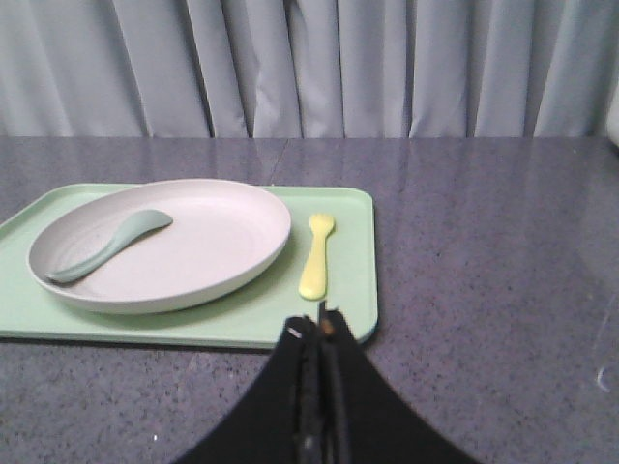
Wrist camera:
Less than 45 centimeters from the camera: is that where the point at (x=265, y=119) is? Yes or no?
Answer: No
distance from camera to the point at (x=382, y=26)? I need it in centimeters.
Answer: Around 70.4 centimeters.
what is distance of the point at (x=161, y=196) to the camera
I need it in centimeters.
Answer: Close to 52.0 centimeters.
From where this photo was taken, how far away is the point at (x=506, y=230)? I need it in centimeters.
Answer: It's roughly 47.5 centimeters from the lens.
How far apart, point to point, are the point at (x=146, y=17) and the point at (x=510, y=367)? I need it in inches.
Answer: I'd say 26.3 inches.
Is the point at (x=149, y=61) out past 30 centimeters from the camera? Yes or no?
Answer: Yes
